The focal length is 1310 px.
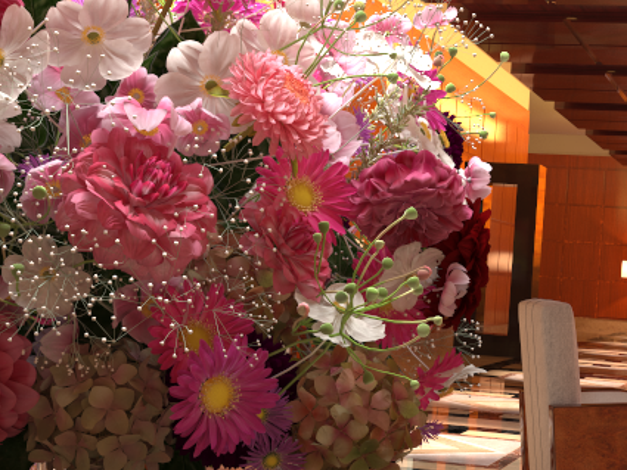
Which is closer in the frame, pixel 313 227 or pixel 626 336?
pixel 313 227

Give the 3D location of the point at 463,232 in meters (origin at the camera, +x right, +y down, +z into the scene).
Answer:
(0.12, 0.00, 1.08)

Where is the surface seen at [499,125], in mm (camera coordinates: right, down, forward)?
(2787, -1639, 19515)

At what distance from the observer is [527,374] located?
17.4ft

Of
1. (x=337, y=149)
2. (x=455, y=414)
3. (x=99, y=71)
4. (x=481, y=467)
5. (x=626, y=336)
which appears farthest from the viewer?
(x=626, y=336)

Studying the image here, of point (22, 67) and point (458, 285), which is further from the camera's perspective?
point (458, 285)

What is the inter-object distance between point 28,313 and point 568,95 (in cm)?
1517

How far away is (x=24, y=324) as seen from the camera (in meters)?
1.08

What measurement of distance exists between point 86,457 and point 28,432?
2.7 inches

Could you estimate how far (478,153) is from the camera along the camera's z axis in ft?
60.1

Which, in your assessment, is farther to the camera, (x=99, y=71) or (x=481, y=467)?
(x=481, y=467)

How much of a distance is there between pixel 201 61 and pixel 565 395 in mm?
4112

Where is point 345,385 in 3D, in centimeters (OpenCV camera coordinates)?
(3, 12, 101)

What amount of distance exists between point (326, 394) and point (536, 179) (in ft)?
51.9

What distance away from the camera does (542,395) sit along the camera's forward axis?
501 cm

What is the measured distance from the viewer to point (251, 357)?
95 centimetres

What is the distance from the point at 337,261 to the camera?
1.30 metres

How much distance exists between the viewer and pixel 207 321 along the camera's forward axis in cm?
99

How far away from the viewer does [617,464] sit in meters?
4.80

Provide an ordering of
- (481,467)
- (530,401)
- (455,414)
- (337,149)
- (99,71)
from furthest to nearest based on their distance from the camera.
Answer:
(455,414), (481,467), (530,401), (337,149), (99,71)

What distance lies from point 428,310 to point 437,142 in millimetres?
161

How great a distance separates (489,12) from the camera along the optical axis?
11.5 meters

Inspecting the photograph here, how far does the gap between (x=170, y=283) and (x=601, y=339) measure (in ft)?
75.0
